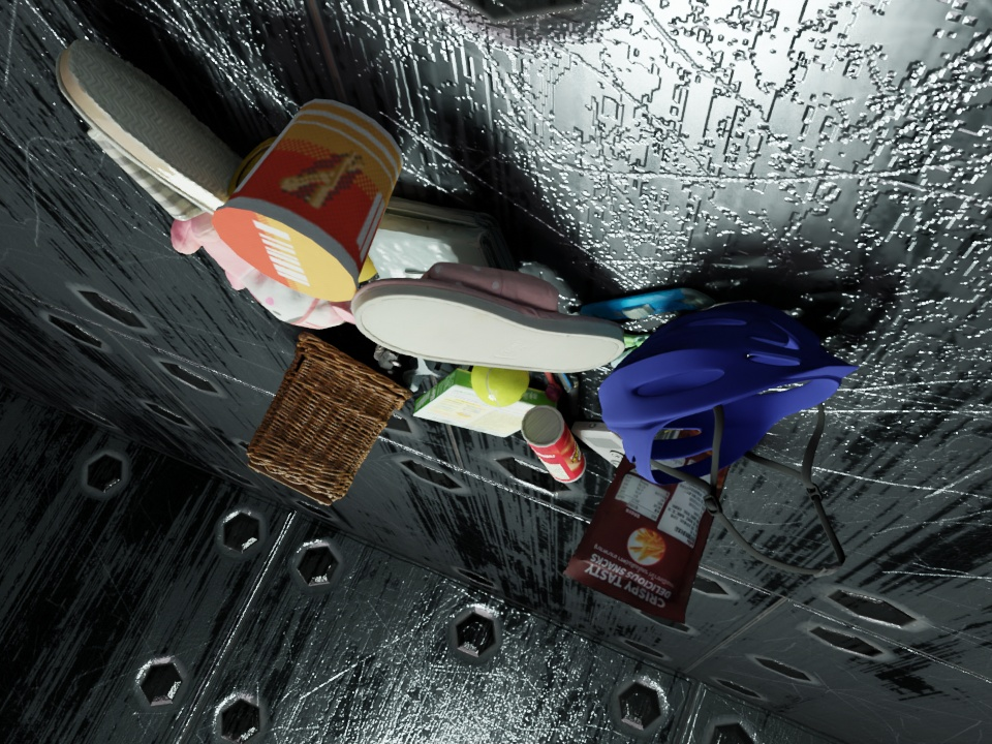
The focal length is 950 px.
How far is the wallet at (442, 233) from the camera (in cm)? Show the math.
Opposite edges: (369, 252), (508, 248)
Physical size across the line of sight ≈ 12.6 cm
Apparent size = sqrt((508 - 369)^2 + (252 - 248)^2) = 139 px
Distance = focal length * physical size / apparent size = 950 * 12.6 / 139 = 86.1 cm
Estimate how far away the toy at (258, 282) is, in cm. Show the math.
Opposite edges: (172, 222), (337, 325)
Physical size across the line of sight ≈ 20.8 cm
Apparent size = sqrt((337 - 172)^2 + (325 - 222)^2) = 195 px
Distance = focal length * physical size / apparent size = 950 * 20.8 / 195 = 101.3 cm
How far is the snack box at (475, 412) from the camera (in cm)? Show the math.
Opposite edges: (412, 413), (552, 403)
Physical size across the line of sight ≈ 17.5 cm
Apparent size = sqrt((552 - 412)^2 + (413 - 403)^2) = 140 px
Distance = focal length * physical size / apparent size = 950 * 17.5 / 140 = 118.8 cm
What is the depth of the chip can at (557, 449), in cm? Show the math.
Opposite edges: (532, 407), (575, 482)
Physical size across the line of sight ≈ 10.7 cm
Apparent size = sqrt((575 - 532)^2 + (482 - 407)^2) = 86 px
Distance = focal length * physical size / apparent size = 950 * 10.7 / 86 = 118.2 cm
